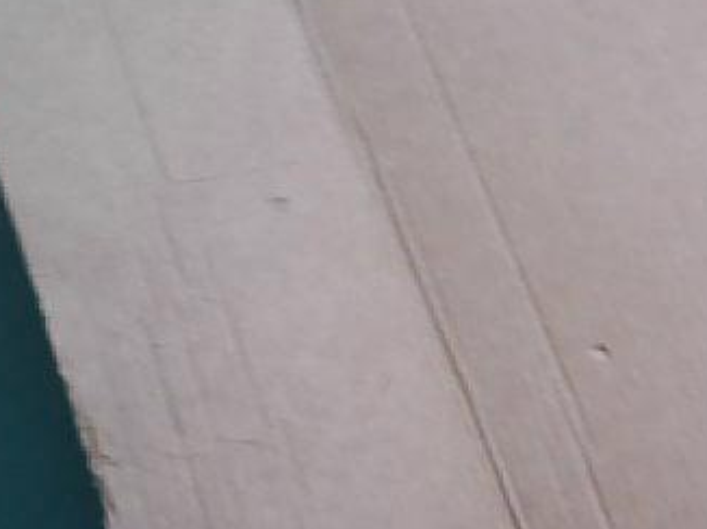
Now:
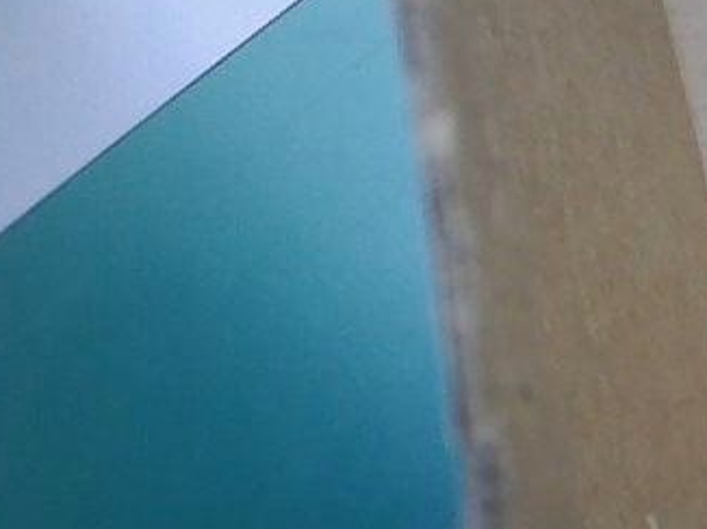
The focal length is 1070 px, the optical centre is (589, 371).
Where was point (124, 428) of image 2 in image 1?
out of view
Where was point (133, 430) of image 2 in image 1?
out of view
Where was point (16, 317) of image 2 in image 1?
out of view
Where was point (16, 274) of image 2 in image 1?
out of view
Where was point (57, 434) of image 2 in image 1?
out of view
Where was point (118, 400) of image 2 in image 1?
out of view
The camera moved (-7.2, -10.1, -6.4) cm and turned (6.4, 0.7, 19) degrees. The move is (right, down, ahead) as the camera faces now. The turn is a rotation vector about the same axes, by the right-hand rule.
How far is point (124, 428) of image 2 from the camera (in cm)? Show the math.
Match in image 1: out of view, so can't triangulate
Estimated depth ≈ 46.3 cm
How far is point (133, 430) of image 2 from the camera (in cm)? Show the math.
Match in image 1: out of view, so can't triangulate
Estimated depth ≈ 46.1 cm
